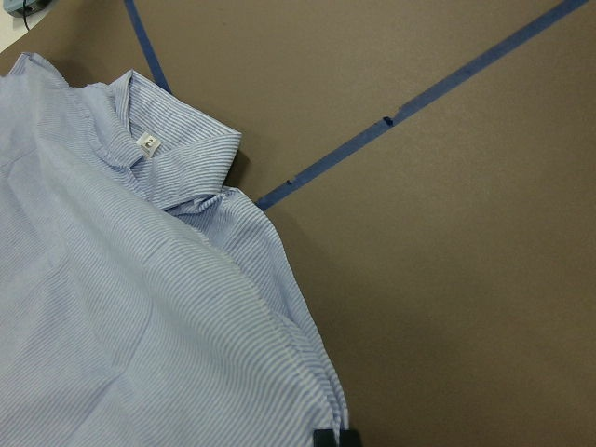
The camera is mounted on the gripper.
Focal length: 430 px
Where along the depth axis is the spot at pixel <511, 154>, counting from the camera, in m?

0.237

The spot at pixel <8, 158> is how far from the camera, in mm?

379

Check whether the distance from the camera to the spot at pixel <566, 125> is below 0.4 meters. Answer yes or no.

Yes

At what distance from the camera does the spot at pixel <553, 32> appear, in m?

0.257

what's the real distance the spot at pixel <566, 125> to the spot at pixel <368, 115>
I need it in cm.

11.3

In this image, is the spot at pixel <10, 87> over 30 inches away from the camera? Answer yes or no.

No

